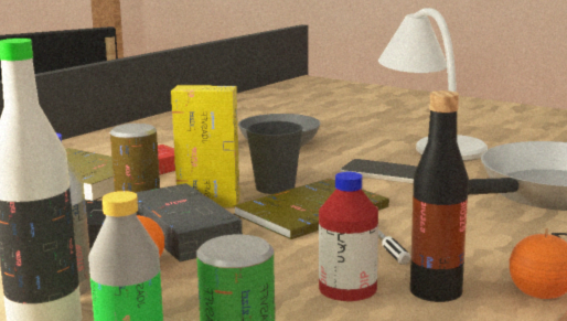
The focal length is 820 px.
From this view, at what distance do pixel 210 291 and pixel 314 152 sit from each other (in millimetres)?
737

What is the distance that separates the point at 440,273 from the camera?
0.90m

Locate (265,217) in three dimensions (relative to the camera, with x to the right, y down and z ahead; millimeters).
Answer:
(-25, 79, 1133)

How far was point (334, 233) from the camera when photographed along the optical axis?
0.90m

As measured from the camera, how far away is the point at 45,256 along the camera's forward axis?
2.710 ft

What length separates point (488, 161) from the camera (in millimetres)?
1303

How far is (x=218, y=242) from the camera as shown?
801 mm

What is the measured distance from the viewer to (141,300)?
0.73 metres

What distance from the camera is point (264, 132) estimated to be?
51.45 inches

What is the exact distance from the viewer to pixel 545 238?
899mm

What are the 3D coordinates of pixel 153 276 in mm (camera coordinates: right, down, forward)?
(-116, 104, 736)

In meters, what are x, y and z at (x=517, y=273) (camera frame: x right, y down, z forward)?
(0.259, 0.124, 0.897)

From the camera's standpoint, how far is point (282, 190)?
126.7 centimetres

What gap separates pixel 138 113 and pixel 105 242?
103.9 centimetres
